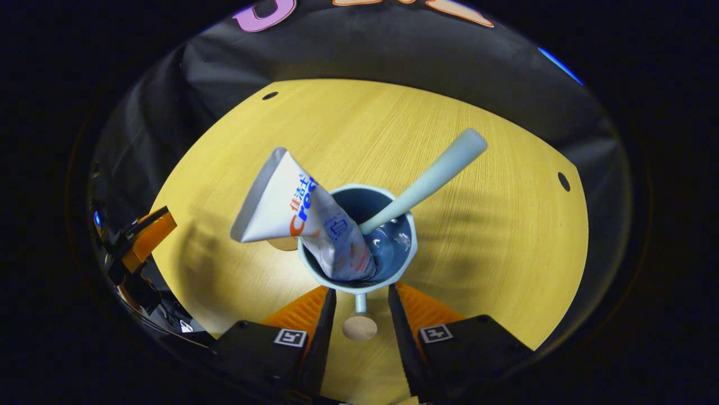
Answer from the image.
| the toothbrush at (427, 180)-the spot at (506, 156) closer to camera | The toothbrush at (427, 180). |
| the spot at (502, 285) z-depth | 135 mm. |
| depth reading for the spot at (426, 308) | 90 mm. |
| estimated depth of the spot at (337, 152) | 241 mm. |
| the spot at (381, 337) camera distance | 133 mm. |
